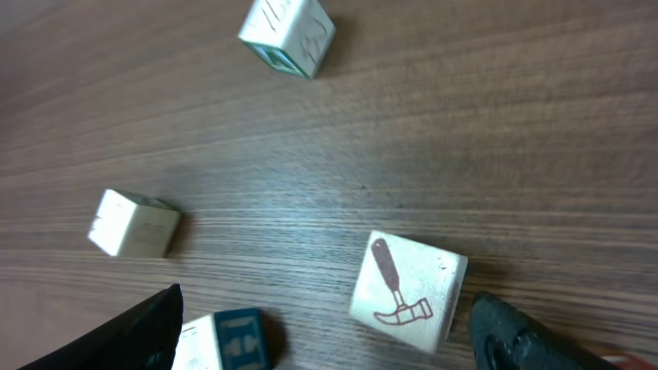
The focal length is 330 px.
(1) depth of the surface at <276, 48> relative to the surface at <526, 23>, how much more
(Unit: centimeters)
Solution: 2.2 centimetres.
(2) How far off is the surface at <473, 149> from whoever took this picture? (Unit: centimeters)
Solution: 13.2 centimetres.
(3) Tell me how far into the scene the surface at <358, 206> sits, measured from the camera. (Unit: centimeters)
Solution: 14.9 centimetres.
(4) Find the real distance, not the image one, between the surface at <358, 206> and the surface at <526, 23>. (Unit: centimeters)
Solution: 10.1 centimetres.
(5) Compare the depth of the surface at <374, 175> and the surface at <632, 273>. Which is farther?
Solution: The surface at <374, 175>.
(6) What's the z-distance of the surface at <641, 29> from the camera? (Unit: centimeters)
Solution: 11.6 centimetres.
(7) If you stretched a string from the surface at <374, 175> straight to the surface at <632, 273>, how long would it be? (Unit: centimeters)
Solution: 9.3 centimetres.
